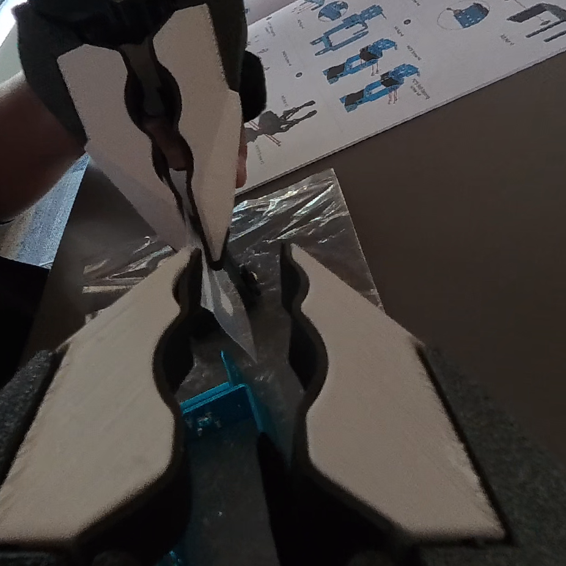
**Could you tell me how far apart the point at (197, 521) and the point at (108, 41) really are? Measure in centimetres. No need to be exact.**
20 centimeters

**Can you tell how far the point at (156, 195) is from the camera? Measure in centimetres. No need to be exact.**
17 centimeters

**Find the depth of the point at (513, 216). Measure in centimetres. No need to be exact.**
25 centimeters

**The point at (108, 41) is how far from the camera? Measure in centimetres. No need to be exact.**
20 centimeters

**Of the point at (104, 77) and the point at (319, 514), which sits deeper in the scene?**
the point at (104, 77)

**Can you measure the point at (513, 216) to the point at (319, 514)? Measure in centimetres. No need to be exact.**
22 centimeters

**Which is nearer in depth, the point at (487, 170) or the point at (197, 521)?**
the point at (197, 521)

